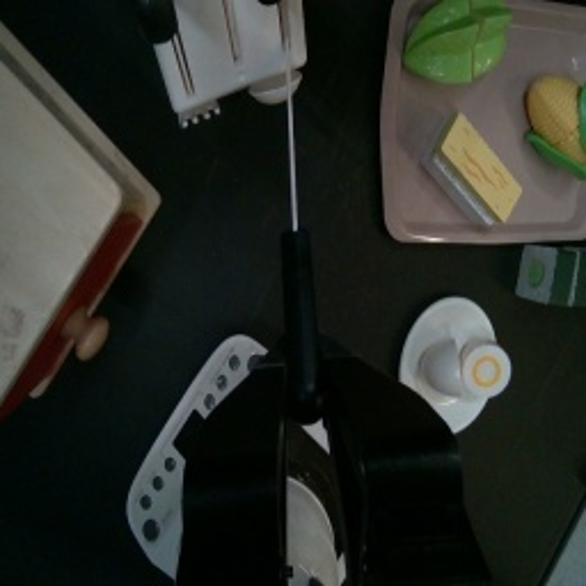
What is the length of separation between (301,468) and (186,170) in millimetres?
206

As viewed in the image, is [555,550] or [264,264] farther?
[555,550]

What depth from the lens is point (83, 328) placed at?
22.6 centimetres

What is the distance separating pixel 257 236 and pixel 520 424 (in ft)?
0.98

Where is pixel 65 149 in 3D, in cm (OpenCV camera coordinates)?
(-10.8, -5.2, 16.7)

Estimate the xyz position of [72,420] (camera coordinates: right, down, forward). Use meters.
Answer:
(-0.177, 0.075, 0.284)

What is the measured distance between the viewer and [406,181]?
0.969 ft

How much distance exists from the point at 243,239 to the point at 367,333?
12.2cm

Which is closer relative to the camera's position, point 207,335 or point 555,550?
point 207,335

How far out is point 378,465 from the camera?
0.07 m

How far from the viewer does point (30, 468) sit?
0.28 m

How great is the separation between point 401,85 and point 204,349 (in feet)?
0.73

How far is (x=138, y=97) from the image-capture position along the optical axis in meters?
0.26

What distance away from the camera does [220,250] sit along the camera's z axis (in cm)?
28.3

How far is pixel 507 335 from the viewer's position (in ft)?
1.11

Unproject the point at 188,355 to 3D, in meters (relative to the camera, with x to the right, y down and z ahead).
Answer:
(-0.085, 0.037, 0.291)

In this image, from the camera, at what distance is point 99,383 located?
28.3cm

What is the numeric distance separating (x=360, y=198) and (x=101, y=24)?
0.21 m

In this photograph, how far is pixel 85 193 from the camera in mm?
171

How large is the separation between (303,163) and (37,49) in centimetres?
19.3

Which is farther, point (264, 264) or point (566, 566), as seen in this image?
point (566, 566)
